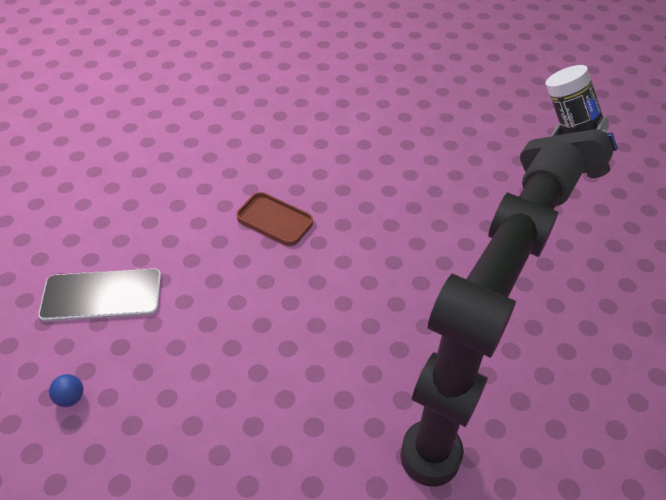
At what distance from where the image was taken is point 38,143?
3.798ft

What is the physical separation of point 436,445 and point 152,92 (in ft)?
2.766

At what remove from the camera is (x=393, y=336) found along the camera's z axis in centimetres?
91.7

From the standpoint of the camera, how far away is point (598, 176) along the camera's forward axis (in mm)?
887

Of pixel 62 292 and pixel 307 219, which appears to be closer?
pixel 62 292

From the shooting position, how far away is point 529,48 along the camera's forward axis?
4.431 ft

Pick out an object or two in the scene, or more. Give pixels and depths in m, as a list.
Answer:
- phone (101, 295): 0.945 m
- tray (275, 218): 1.048 m

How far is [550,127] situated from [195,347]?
28.40 inches

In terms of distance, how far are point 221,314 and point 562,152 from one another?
1.592 ft

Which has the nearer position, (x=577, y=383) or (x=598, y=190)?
(x=577, y=383)

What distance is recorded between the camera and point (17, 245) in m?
1.013

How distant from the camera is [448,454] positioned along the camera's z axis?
763 mm

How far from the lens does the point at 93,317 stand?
36.49 inches

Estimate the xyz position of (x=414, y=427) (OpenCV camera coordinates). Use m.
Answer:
(0.094, 0.207, 0.795)

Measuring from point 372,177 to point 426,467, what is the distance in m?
0.504

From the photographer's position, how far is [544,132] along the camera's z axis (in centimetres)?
118.8

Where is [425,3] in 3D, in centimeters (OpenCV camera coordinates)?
(19.7, -52.3, 145.4)

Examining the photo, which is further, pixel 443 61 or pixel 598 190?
pixel 443 61
